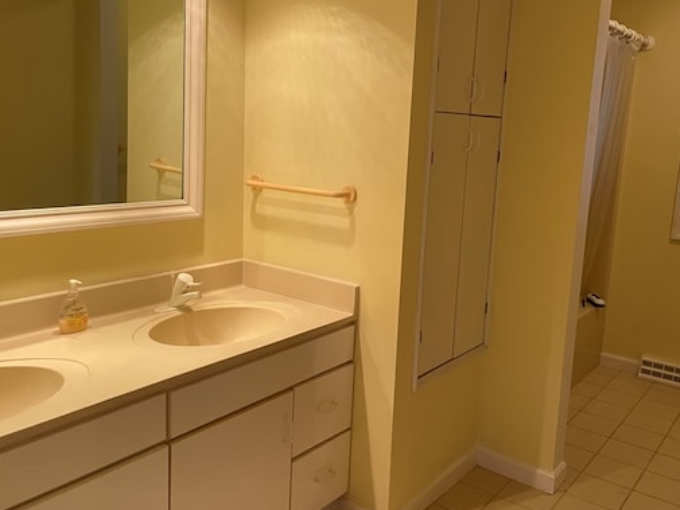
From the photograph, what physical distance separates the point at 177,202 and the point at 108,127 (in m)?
0.35

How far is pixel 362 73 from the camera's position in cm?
219

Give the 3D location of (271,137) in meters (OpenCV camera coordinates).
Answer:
(-0.25, -0.43, 2.47)

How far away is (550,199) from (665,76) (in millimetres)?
1776

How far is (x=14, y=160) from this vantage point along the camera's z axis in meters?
1.93

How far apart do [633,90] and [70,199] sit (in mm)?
3232

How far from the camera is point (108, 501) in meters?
1.62

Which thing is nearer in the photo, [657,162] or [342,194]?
[342,194]

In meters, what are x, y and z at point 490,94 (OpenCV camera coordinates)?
(0.58, -0.61, 2.53)

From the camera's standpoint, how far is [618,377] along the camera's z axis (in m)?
4.04

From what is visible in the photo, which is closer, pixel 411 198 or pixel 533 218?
pixel 411 198

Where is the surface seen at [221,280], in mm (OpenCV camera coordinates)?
(-446, 96, 2538)

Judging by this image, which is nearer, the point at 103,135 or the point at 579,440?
the point at 103,135

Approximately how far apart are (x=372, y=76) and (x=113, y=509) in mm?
1461

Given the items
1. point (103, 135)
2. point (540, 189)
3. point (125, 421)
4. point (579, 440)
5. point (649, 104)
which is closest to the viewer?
point (125, 421)

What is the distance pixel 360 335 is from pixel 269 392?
441 millimetres

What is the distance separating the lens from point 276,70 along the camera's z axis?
241 centimetres

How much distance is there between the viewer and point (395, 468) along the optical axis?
7.77 feet

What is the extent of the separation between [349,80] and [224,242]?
2.58 feet

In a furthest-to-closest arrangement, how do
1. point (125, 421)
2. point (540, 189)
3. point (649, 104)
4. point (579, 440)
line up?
point (649, 104) > point (579, 440) > point (540, 189) > point (125, 421)

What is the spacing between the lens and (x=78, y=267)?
2083 millimetres

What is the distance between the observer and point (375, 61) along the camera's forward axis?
84.7 inches

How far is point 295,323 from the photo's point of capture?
7.17 feet
